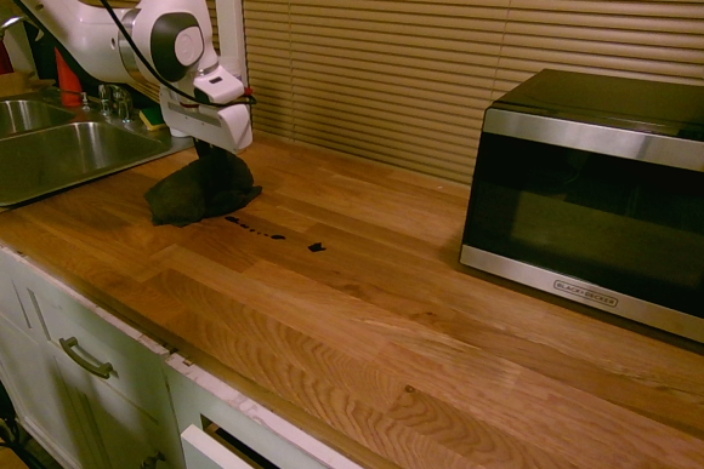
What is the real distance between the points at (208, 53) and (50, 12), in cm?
21.2
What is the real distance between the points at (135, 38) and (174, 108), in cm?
22.0
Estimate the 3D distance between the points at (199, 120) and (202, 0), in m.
0.177
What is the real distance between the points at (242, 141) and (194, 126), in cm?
10.5
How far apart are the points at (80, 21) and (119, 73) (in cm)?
7.6
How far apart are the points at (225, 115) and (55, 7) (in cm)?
24.4
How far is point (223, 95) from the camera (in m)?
0.707
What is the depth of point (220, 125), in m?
0.748
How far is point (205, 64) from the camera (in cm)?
71.4
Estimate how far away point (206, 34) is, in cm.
69.8
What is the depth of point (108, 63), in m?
0.625
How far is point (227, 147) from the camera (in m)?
0.762
